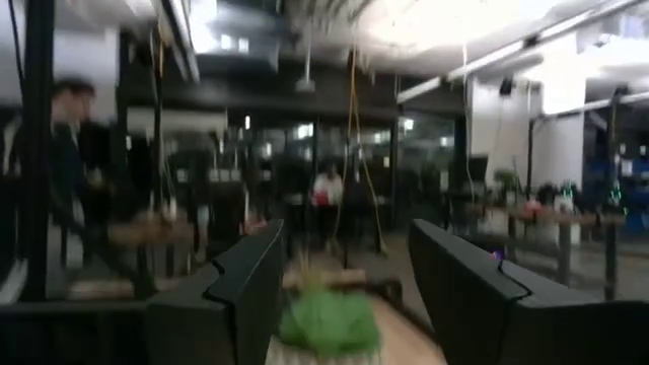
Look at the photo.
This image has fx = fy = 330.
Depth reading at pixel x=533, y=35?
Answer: The estimated depth of pixel x=533, y=35 from the camera is 2.88 meters.
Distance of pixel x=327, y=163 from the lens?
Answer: The distance from the camera to pixel x=327, y=163 is 4.59 meters.
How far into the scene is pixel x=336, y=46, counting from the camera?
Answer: The z-distance from the camera to pixel x=336, y=46 is 4.29 meters.
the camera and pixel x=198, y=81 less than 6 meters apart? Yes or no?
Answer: yes
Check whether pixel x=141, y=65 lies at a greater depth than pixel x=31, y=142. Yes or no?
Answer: yes
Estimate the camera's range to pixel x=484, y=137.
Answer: From the viewpoint of this photo, pixel x=484, y=137 is 4.51 meters away.
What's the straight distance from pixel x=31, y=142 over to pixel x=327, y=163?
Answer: Between pixel x=31, y=142 and pixel x=327, y=163, the distance is 4.02 meters.
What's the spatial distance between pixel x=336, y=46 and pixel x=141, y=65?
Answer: Pixel x=336, y=46 and pixel x=141, y=65 are 2.48 meters apart.
